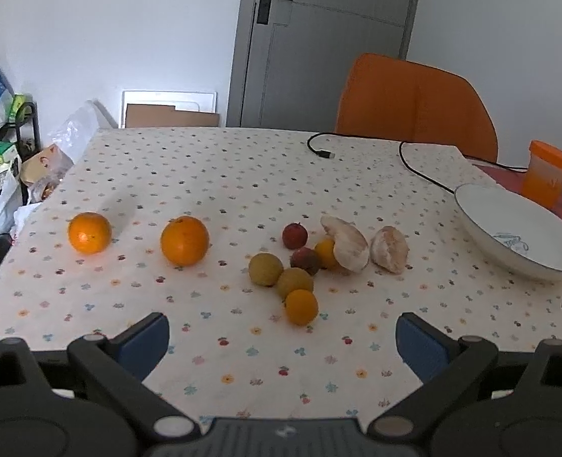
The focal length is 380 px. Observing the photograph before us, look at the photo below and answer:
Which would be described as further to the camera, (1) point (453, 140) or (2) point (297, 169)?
(1) point (453, 140)

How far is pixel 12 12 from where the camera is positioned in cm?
124.5

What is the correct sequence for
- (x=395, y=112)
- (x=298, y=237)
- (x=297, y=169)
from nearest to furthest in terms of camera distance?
(x=298, y=237), (x=297, y=169), (x=395, y=112)

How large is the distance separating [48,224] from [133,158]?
18.6 cm

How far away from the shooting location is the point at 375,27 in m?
1.66

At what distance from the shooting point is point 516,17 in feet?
3.29

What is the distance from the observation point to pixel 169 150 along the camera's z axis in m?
0.52

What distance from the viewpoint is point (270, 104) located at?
178.8cm

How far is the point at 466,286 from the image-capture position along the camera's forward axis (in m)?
0.34

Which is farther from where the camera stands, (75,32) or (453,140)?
(75,32)

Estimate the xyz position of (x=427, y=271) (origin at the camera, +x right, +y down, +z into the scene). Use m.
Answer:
(0.145, 0.042, 0.352)

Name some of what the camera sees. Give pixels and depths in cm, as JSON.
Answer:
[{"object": "table", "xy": [208, 174], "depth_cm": 46.8}]

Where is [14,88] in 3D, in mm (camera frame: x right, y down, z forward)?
(-1348, -704, 1449)

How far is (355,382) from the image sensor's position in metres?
0.23

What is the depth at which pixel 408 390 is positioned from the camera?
230 mm

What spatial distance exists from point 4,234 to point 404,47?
2135 millimetres

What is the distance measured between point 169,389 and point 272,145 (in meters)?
0.45

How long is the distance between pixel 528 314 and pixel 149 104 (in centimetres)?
171.1
